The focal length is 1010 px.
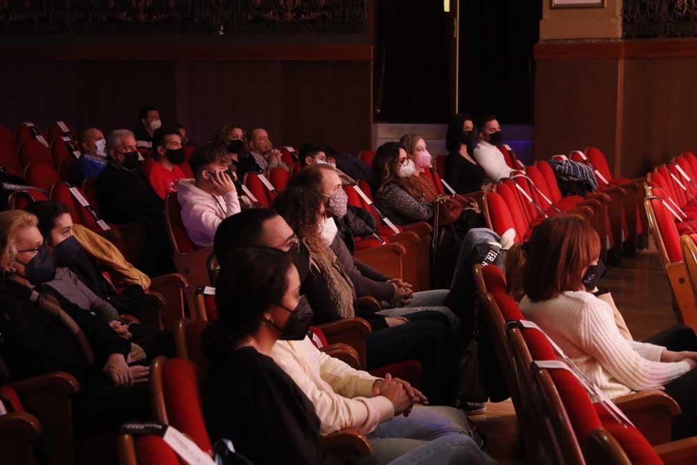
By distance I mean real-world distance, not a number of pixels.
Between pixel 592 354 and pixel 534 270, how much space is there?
0.96 ft

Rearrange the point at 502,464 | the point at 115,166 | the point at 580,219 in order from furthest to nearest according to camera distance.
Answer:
1. the point at 115,166
2. the point at 502,464
3. the point at 580,219

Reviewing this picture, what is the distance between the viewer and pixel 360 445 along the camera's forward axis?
2.43 metres

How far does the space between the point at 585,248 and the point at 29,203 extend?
2504 mm

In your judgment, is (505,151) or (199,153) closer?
(199,153)

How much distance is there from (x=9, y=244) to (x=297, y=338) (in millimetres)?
1228

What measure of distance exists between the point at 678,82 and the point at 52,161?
6128 millimetres

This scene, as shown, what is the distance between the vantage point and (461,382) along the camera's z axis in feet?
12.7

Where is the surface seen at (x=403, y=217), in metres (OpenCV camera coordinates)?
(0.32, -0.09, 5.97)

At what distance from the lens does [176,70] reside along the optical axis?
11203 mm

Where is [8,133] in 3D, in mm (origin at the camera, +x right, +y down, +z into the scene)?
(-2776, -809, 8281)

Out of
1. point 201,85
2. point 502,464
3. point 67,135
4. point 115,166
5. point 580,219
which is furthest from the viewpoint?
point 201,85

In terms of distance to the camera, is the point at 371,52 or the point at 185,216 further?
the point at 371,52

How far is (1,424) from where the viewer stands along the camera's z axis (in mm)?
2656

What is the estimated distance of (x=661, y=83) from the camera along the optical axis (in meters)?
10.2

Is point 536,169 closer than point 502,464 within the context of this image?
No

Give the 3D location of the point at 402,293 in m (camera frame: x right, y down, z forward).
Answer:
(0.23, 0.26, 4.29)

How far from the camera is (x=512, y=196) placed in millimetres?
5770

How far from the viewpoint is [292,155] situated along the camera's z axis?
340 inches

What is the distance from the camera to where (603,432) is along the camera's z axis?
161cm

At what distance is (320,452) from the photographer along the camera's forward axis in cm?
219

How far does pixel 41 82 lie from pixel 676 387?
9926 mm

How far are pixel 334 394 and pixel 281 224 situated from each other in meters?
0.55
